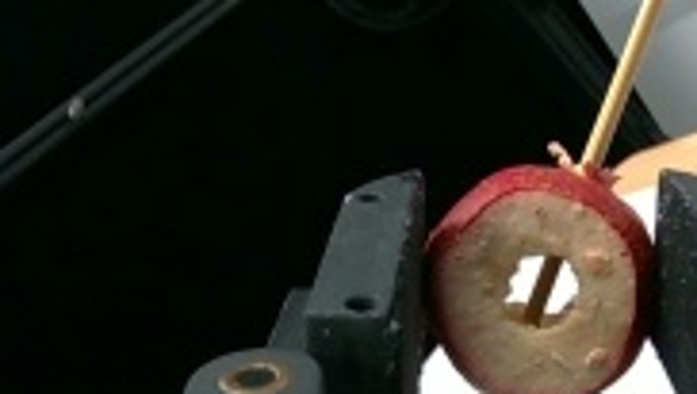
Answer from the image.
**Could you figure out which of the surface at (21, 177) and the surface at (480, 47) is farther away? Tell me briefly.**
The surface at (480, 47) is the farther one.

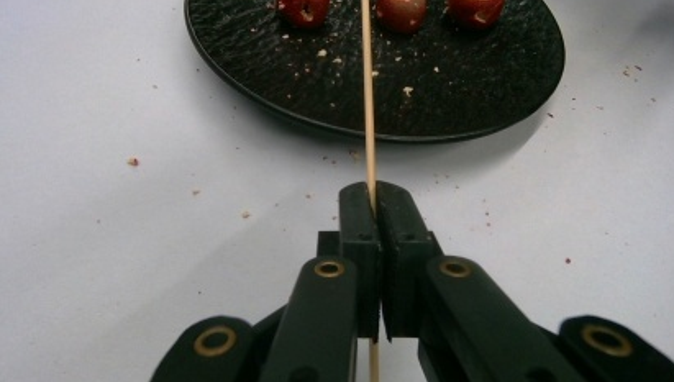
**Could you figure out which of the surface at (635, 127) and the surface at (177, 113) is farther away? Tell me briefly.**
The surface at (635, 127) is the farther one.

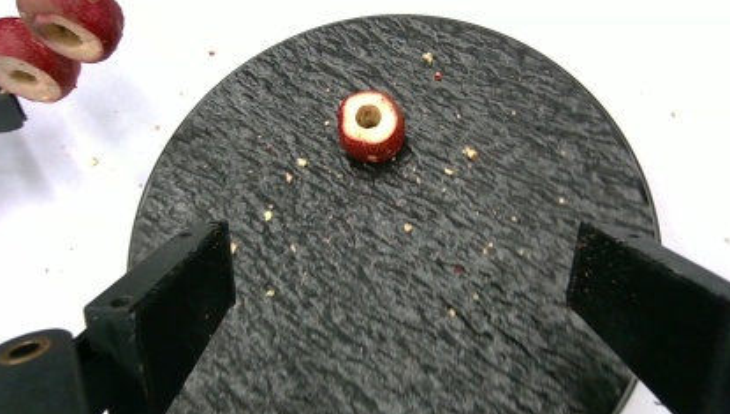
**Could you figure out which of the surface at (14, 296) and the surface at (685, 217) is farther away? Tell me briefly.**
The surface at (14, 296) is the farther one.

